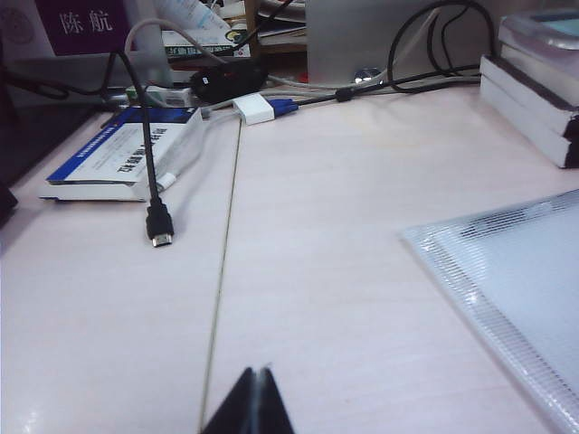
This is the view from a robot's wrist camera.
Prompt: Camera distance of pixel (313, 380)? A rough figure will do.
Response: Its depth is about 9 in.

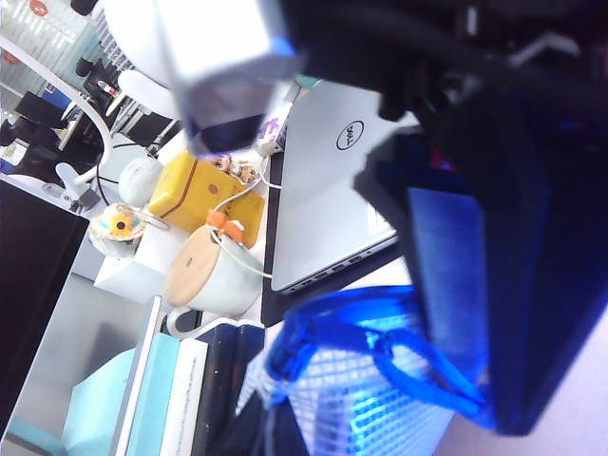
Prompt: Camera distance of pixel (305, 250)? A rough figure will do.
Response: Its depth is about 17 in.

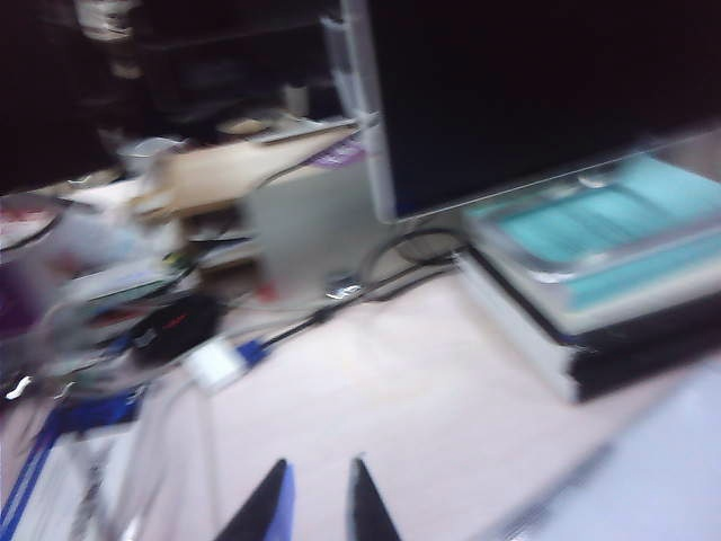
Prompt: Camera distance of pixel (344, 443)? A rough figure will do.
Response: Its depth is about 18 in.

